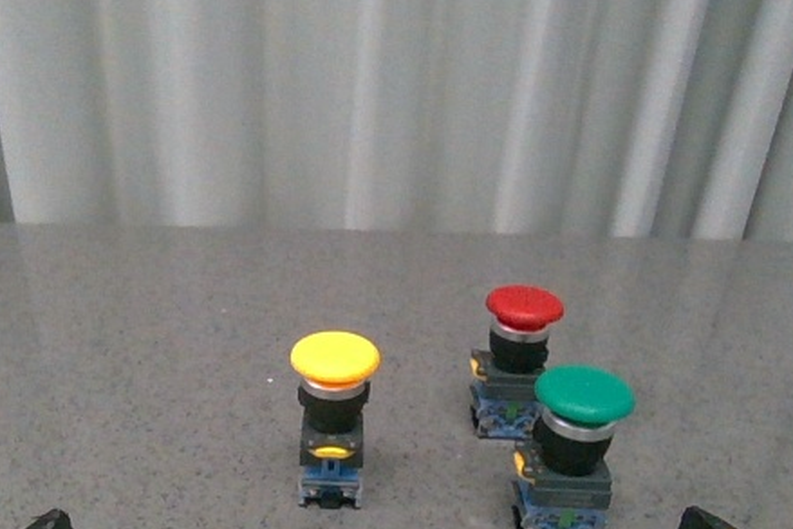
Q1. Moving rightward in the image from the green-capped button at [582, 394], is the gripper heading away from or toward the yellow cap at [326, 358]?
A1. away from

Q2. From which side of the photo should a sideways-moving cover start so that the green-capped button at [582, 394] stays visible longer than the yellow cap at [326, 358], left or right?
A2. left

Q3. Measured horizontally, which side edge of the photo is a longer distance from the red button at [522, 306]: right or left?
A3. left

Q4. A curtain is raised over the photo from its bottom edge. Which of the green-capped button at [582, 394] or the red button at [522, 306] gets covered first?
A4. the green-capped button

